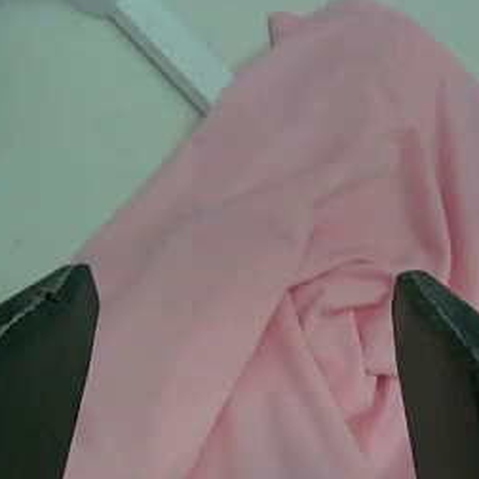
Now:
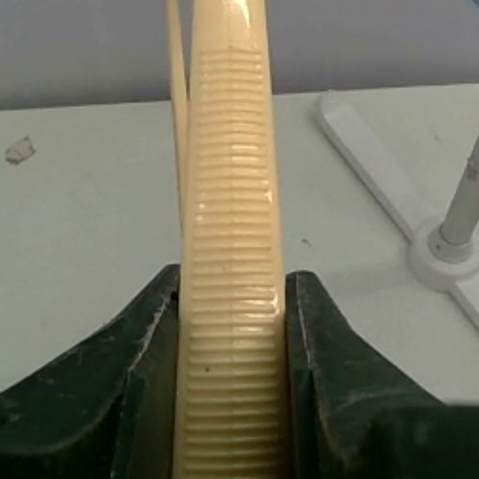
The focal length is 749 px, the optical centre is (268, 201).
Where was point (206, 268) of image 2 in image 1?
moved
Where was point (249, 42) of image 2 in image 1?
moved
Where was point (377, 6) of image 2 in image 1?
out of view
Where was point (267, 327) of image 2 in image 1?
moved
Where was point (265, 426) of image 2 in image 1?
moved
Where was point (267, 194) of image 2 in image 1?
moved
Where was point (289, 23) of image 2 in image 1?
out of view
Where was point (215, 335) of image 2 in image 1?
moved
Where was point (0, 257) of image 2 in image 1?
out of view
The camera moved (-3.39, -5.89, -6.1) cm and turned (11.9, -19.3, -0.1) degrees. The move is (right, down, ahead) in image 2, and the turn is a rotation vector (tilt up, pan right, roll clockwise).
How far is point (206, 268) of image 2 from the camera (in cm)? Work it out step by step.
In image 1: it moved, so can't triangulate
Depth by eye ≈ 11.6 cm
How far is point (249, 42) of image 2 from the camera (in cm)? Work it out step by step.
In image 1: it moved, so can't triangulate
Depth by eye ≈ 12.8 cm
